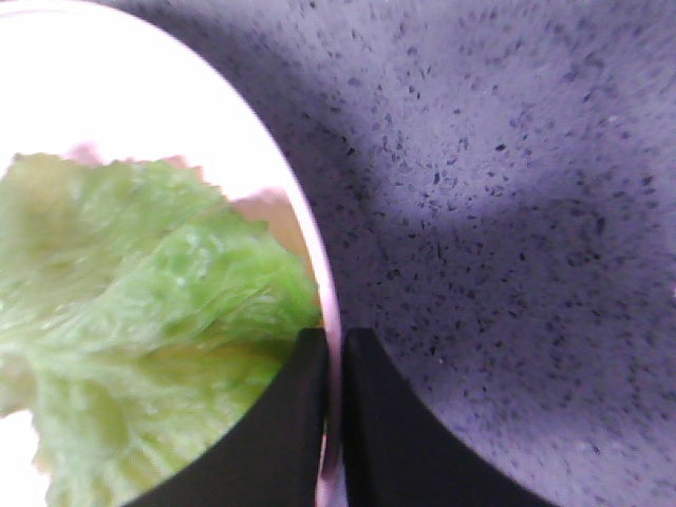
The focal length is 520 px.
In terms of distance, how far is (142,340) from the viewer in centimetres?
15.3

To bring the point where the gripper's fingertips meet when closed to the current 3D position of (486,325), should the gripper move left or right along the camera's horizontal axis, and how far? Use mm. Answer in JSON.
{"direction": "right", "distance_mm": 44}

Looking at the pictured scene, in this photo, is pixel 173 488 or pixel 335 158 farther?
pixel 335 158

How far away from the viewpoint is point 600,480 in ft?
0.498

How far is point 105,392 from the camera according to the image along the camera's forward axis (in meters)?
0.152

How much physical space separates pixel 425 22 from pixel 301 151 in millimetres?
53

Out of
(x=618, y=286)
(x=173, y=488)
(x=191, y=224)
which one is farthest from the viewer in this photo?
(x=618, y=286)

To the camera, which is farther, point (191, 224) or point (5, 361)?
point (5, 361)

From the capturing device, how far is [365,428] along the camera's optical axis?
0.256 ft

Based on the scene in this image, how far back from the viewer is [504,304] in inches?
6.14

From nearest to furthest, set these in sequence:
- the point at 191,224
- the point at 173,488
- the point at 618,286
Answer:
the point at 173,488 < the point at 191,224 < the point at 618,286

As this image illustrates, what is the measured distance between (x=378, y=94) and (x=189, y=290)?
0.081m

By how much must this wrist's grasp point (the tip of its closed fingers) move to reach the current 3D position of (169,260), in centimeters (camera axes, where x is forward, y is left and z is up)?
(0.2, 4.0, 2.5)

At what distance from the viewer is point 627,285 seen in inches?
5.89

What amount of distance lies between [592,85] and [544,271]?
55 millimetres

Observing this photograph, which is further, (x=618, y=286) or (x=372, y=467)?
(x=618, y=286)

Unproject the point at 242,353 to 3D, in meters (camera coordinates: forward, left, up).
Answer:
(0.148, 0.027, -0.033)

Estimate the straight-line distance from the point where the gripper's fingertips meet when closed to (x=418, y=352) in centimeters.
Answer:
4.7

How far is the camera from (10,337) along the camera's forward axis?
163 mm

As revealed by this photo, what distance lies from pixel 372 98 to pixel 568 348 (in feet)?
0.305

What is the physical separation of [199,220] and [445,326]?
0.079m

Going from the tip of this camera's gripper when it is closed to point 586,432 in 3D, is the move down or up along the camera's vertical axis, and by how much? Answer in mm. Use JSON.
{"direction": "down", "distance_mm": 26}

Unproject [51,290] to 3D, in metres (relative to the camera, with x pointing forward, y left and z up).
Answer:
(0.164, 0.090, -0.017)

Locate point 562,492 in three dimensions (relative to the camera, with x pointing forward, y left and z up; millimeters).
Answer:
(154, -64, -74)

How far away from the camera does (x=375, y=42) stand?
0.516 ft

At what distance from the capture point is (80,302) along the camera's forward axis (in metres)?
0.159

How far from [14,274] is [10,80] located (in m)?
0.064
